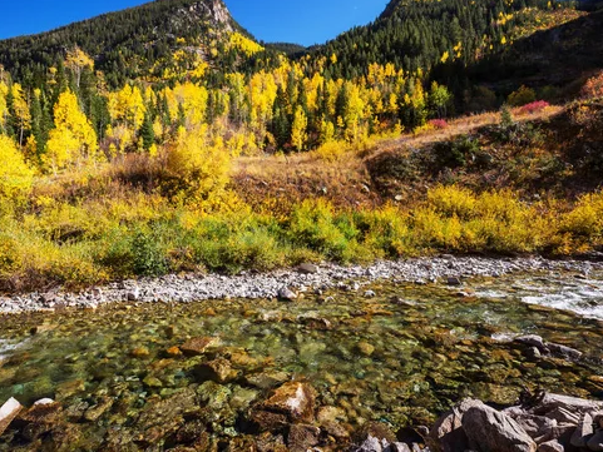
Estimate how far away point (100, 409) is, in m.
3.811
